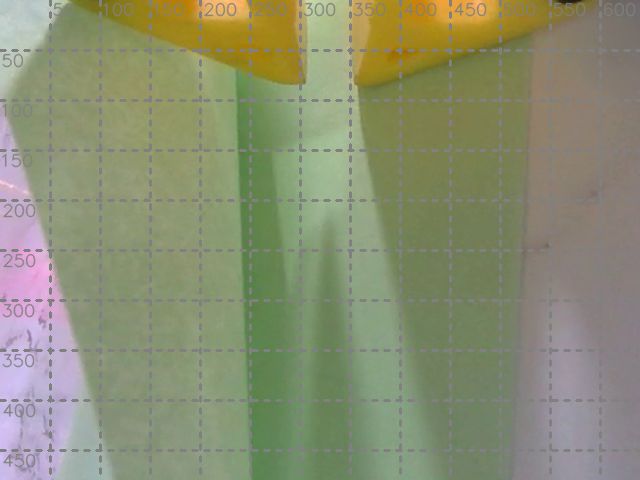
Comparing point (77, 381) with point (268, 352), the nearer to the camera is point (268, 352).
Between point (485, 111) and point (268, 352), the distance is 46 mm.
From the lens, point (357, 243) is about 78 mm away.
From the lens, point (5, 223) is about 208 mm away.
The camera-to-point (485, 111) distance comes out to 70 mm.
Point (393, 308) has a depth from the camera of 70 mm.
